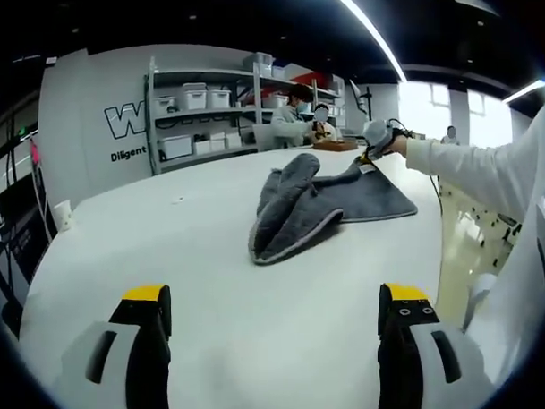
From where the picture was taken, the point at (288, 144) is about 168.2cm away.
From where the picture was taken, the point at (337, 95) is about 393.4cm away.
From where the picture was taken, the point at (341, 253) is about 24.6cm away.
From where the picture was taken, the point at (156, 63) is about 175.7cm away.
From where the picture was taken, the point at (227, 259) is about 25.1cm away.
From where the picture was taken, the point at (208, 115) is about 263.9cm away.
